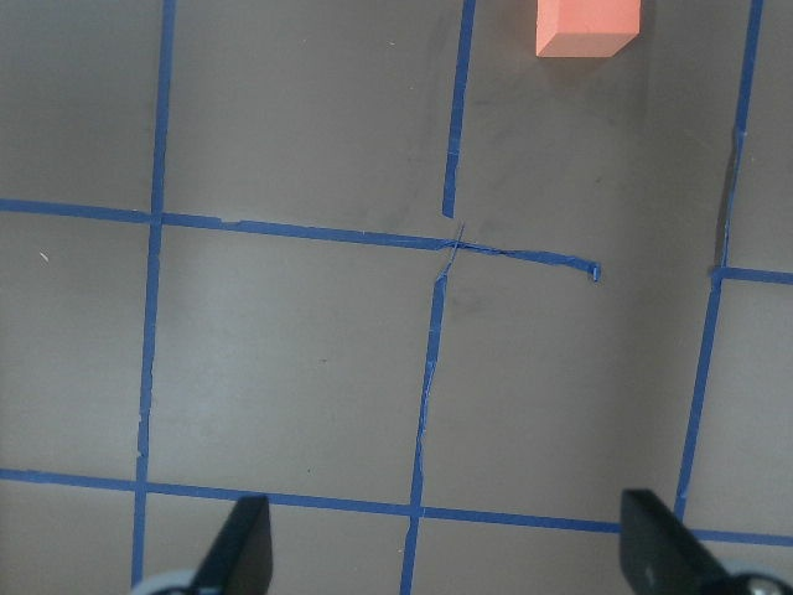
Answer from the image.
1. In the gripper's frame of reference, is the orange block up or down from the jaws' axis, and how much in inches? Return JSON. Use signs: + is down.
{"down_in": -9}
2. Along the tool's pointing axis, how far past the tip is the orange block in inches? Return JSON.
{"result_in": 11}
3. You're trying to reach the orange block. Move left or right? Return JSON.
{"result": "right"}
